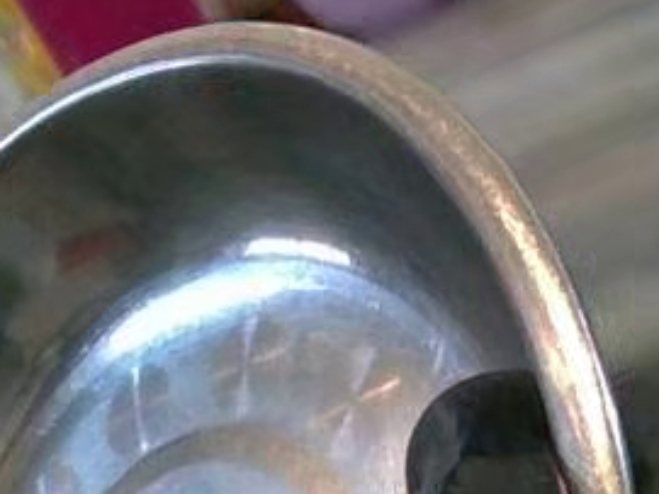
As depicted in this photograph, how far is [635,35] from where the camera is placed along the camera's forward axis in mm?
453

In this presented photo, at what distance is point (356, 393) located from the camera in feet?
0.461

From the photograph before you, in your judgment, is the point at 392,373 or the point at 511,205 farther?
the point at 392,373

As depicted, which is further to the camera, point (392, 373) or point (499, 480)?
point (392, 373)

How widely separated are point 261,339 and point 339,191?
0.033m

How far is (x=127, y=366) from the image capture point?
17.6 cm

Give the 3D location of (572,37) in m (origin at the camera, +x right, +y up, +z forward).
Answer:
(0.121, 0.103, 0.490)

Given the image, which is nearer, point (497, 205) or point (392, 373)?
point (497, 205)

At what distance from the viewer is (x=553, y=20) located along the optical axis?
532 millimetres

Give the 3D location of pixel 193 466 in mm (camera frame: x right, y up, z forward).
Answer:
(-21, -35, 158)

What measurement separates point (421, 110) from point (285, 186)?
4.7cm

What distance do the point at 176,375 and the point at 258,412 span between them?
0.021m

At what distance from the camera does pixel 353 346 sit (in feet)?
0.472

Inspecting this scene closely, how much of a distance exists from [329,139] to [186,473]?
63 millimetres

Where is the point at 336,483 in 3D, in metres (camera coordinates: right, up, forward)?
(0.001, -0.033, 0.136)

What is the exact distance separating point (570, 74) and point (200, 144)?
329 millimetres

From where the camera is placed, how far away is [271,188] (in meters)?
0.148

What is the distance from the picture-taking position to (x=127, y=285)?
0.175 meters

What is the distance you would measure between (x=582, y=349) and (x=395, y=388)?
6.0 centimetres

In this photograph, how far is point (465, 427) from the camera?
8.1 cm

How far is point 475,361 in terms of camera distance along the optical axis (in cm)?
12.5
